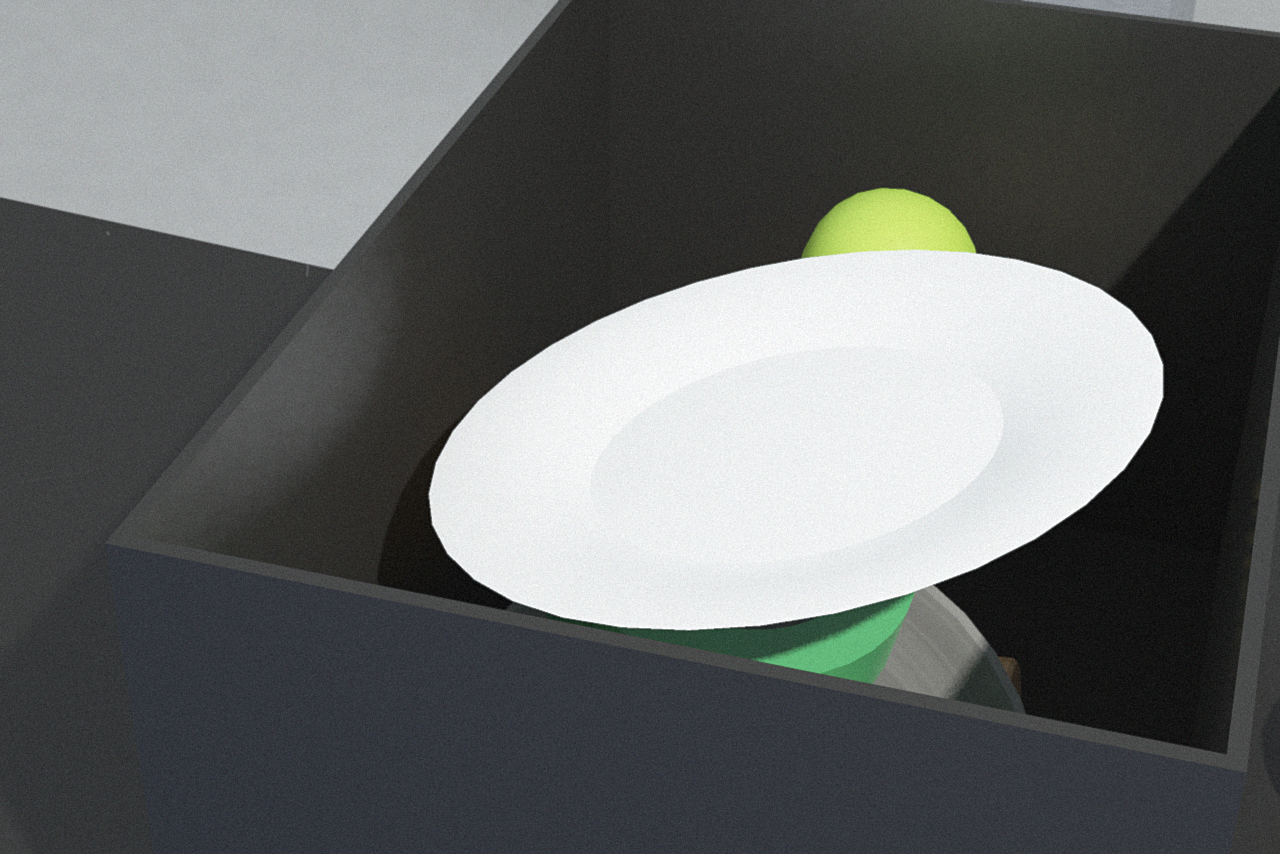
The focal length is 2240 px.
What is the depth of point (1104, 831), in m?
0.48
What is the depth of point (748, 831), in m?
0.51
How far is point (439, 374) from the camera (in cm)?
71.5
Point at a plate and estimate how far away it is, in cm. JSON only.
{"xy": [796, 439], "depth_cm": 64.4}
